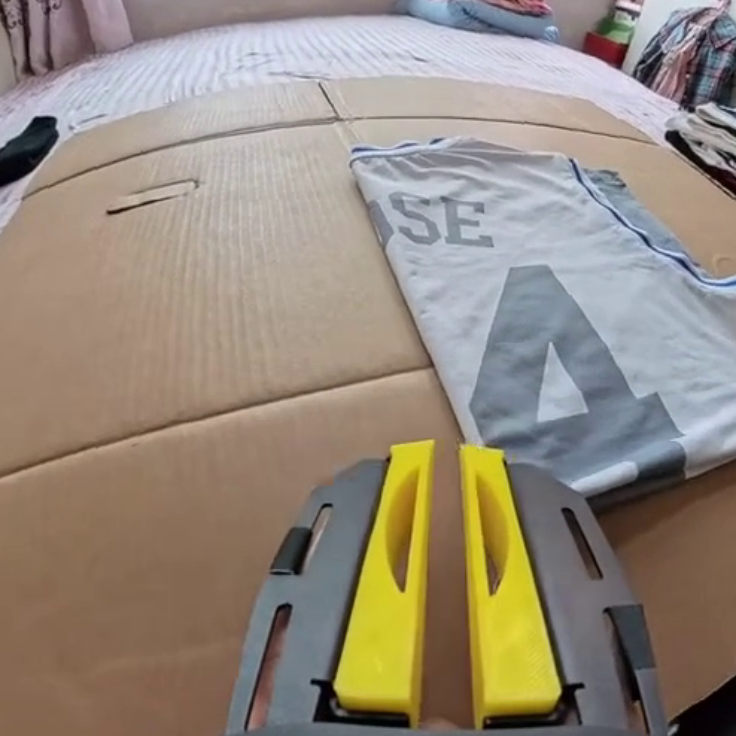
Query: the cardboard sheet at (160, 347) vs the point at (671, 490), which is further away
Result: cardboard sheet at (160, 347)
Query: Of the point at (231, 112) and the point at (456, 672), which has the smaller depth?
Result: point at (456, 672)
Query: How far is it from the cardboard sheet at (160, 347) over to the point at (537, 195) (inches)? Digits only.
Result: 22.0
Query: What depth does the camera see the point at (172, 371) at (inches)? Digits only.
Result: 15.7
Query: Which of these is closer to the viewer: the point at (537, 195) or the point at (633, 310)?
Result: point at (633, 310)
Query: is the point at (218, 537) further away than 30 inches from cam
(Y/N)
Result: N
